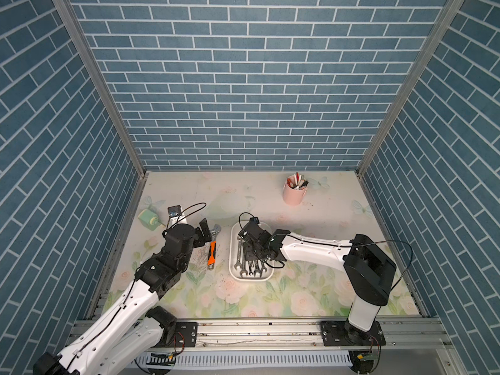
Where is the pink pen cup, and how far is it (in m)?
(292, 195), 1.036 m
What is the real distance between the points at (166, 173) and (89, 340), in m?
0.887
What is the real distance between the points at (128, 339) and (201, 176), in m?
0.794
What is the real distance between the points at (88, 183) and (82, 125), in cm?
20.6
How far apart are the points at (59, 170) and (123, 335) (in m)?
0.529
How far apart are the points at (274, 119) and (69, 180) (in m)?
0.811
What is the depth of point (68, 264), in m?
0.740
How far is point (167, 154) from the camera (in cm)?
118.8
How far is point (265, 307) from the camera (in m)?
0.815
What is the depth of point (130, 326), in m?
0.486
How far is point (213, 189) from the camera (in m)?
1.155
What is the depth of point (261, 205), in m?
1.092
